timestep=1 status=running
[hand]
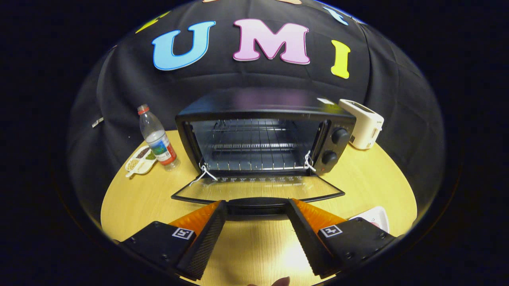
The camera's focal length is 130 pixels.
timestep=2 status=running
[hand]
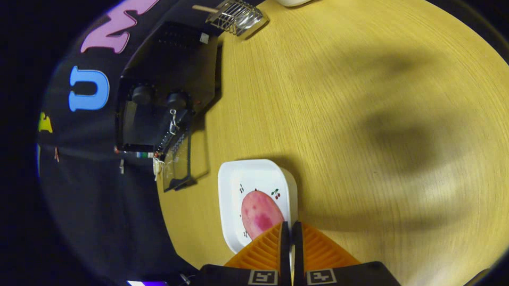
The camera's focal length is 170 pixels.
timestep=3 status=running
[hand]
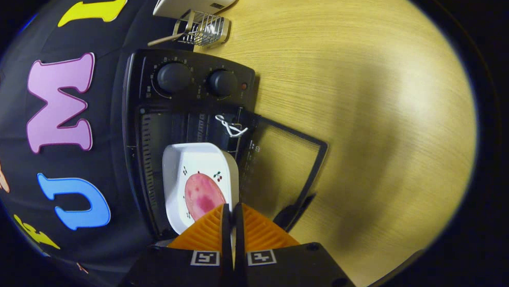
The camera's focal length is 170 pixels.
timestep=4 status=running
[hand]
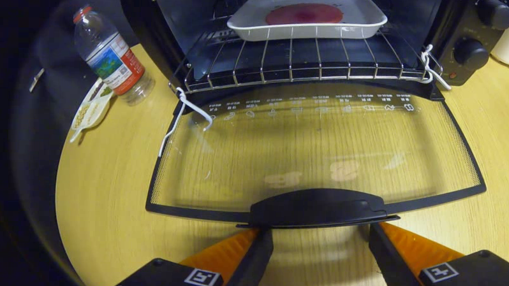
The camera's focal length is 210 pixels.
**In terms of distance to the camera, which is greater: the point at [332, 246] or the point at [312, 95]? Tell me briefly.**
The point at [312, 95].

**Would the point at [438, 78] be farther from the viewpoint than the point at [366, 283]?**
yes

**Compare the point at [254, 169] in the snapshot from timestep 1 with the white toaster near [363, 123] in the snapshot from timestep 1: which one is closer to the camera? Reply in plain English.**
Going with the point at [254, 169] in the snapshot from timestep 1.

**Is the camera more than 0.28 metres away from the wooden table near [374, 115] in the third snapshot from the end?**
no

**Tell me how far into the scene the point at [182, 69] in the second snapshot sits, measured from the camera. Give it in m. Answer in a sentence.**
It's roughly 0.278 metres from the lens.

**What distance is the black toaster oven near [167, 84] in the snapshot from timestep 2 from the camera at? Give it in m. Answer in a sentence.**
That's 0.255 metres.

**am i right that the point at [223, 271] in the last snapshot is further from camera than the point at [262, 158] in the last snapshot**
no

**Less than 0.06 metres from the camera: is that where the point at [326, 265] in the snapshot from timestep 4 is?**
no

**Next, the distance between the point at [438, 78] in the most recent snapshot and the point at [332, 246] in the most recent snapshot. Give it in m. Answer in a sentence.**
It comes to 0.199 metres.

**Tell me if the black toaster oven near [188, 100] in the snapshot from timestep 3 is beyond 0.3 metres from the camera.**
no

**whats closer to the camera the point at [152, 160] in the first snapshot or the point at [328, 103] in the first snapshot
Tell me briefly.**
the point at [328, 103] in the first snapshot

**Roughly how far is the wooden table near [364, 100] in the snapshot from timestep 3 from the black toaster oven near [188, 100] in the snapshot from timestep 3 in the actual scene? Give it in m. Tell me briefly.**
Close to 0.205 metres.

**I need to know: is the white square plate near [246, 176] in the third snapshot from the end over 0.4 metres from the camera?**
no

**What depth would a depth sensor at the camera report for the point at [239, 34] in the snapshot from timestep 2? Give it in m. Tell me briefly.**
Close to 0.290 metres.

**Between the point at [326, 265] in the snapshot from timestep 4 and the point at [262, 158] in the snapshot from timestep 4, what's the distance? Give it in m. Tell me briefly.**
Roughly 0.115 metres in a straight line.

